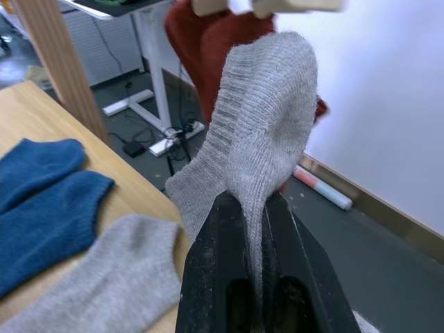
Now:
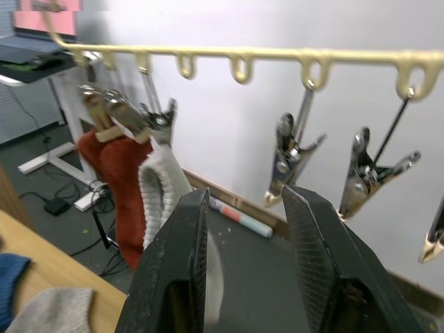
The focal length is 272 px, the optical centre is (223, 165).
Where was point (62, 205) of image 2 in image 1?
[138, 148]
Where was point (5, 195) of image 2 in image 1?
[93, 119]
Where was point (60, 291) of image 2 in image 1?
[144, 220]
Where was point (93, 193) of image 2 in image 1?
[167, 140]
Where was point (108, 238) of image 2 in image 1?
hidden
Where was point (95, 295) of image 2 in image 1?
[180, 231]
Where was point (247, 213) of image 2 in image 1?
[323, 179]
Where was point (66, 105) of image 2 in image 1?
[150, 46]
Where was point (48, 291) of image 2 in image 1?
[132, 217]
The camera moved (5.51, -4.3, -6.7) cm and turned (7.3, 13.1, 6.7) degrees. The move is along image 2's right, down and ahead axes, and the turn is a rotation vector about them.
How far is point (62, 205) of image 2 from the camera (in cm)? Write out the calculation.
Match in image 1: (138, 148)
Lens distortion: small
Without the rotation = (138, 148) rotated by (-7.3, -13.1, -6.7) degrees = (63, 198)
Parallax in y = 198 − 205 = -7 px, too small to triangulate
Depth ≈ 116.2 cm
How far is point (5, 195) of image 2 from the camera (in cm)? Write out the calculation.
Match in image 1: (93, 119)
Lens distortion: small
Without the rotation = (93, 119) rotated by (-7.3, -13.1, -6.7) degrees = (4, 171)
Parallax in y = 171 − 195 = -24 px
Pixels from centre = 171 − 165 = 6 px
Depth = (focal length × move down − pixels from centre × move ahead) ÷ parallax = (272 × (-4.3) − 6 × (-6.7)) ÷ (-24) = (-1169.6 − (-40.2)) ÷ (-24) = -1129.4 ÷ (-24) = 47.1 cm
